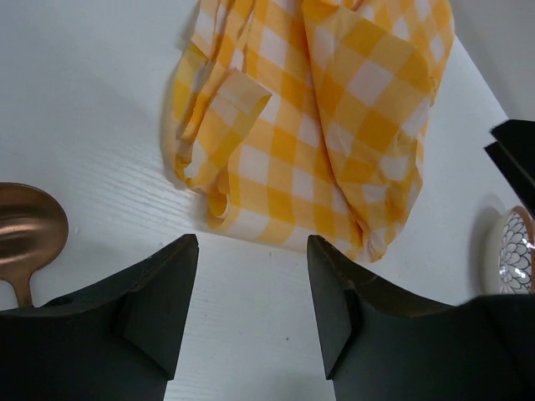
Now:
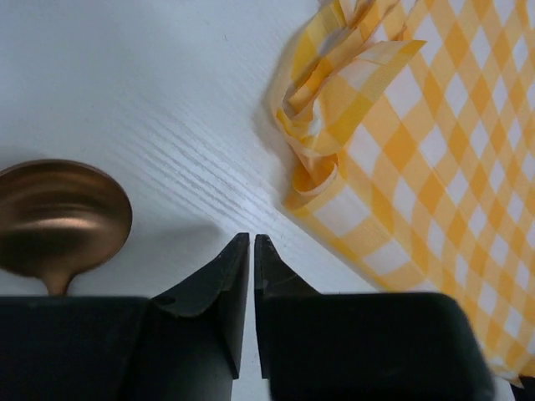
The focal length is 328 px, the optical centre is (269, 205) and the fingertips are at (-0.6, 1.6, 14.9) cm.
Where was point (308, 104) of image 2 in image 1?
[196, 138]
